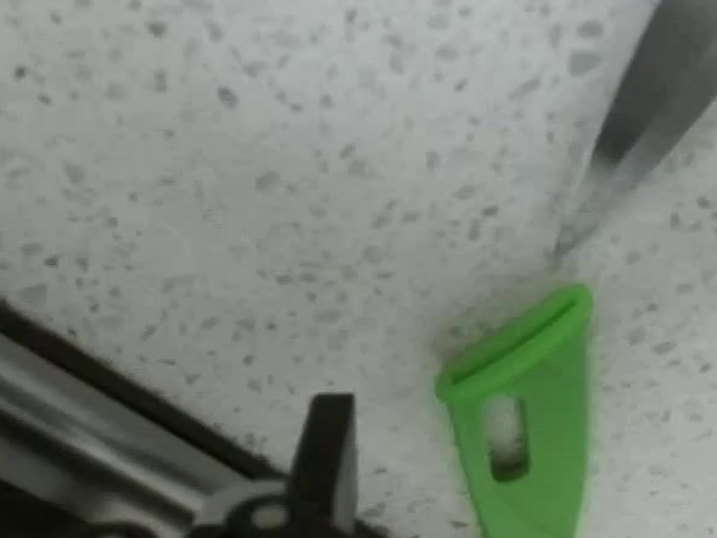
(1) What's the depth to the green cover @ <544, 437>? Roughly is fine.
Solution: 17 cm
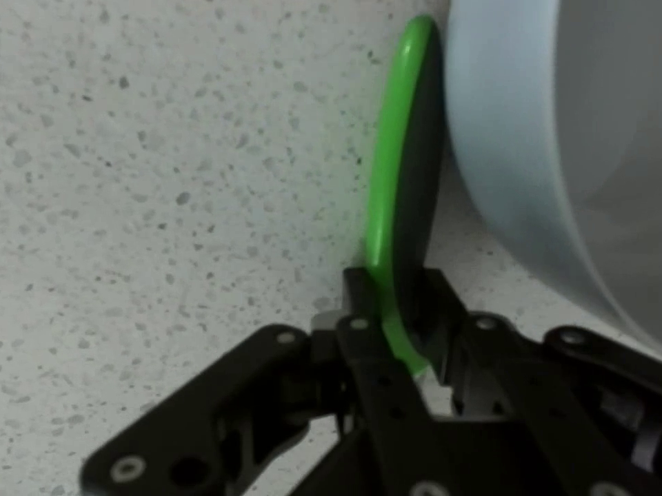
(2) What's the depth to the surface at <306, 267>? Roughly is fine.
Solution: 17 cm
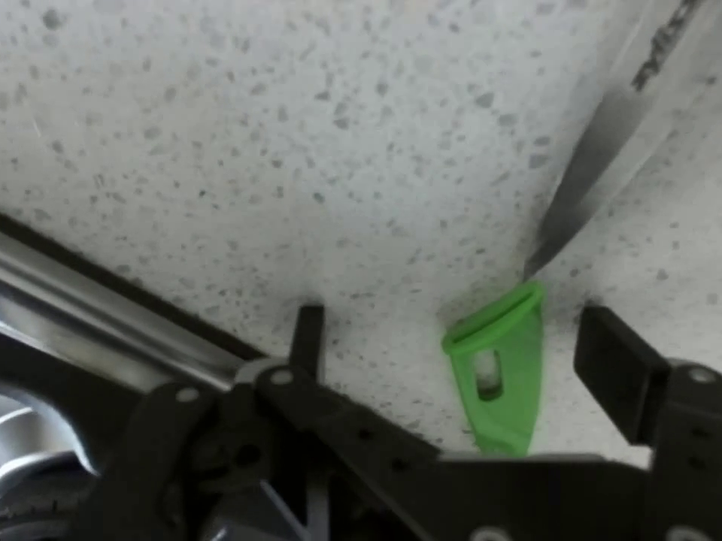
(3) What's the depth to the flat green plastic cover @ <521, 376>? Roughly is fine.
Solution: 17 cm
